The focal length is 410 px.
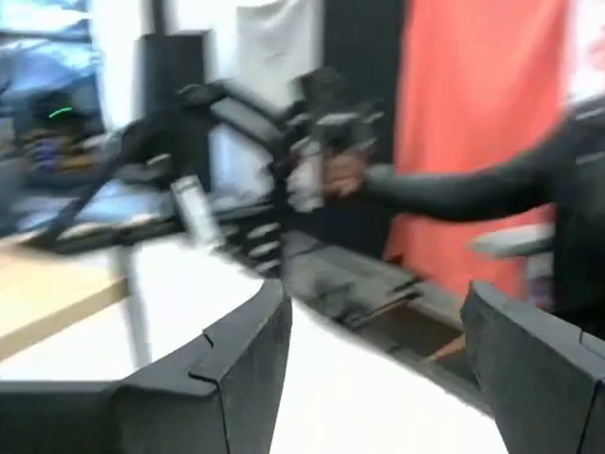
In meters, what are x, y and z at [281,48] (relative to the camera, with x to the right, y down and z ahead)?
(-0.143, -1.265, 2.922)

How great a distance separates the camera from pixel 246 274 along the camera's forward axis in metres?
0.55

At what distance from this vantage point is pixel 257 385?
76mm

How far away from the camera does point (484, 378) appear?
0.09 metres

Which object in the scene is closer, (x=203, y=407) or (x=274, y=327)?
(x=203, y=407)

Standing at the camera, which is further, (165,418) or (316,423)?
(316,423)

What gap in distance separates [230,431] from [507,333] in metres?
0.06

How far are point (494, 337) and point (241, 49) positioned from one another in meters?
3.51

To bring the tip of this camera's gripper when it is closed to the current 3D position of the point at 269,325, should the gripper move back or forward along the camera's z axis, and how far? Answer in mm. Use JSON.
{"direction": "back", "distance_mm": 27}

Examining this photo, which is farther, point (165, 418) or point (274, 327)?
point (274, 327)

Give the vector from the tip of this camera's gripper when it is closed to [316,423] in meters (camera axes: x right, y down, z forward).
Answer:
(-0.009, 0.125, 0.191)

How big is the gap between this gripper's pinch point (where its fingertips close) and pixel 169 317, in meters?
0.39

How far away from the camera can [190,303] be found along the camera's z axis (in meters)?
0.48

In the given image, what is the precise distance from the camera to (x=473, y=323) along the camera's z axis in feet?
0.31

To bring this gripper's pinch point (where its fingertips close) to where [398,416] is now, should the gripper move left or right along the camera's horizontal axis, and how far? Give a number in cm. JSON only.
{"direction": "right", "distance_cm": 5.3}

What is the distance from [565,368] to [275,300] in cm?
5.7

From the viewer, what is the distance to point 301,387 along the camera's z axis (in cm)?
33.9

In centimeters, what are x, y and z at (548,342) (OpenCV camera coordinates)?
(4.2, 2.0, 6.6)

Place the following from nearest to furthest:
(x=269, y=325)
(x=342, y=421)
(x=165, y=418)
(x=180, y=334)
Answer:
1. (x=165, y=418)
2. (x=269, y=325)
3. (x=342, y=421)
4. (x=180, y=334)

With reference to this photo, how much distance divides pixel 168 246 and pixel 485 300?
1.994 ft

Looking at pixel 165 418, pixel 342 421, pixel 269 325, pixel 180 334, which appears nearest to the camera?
pixel 165 418

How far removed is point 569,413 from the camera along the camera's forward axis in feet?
0.20

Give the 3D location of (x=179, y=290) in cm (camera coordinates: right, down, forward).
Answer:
(-14.8, 7.8, 50.9)

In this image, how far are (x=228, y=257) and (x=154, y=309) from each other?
0.16 m

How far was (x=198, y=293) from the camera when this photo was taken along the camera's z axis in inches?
19.79

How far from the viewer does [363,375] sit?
0.35 meters
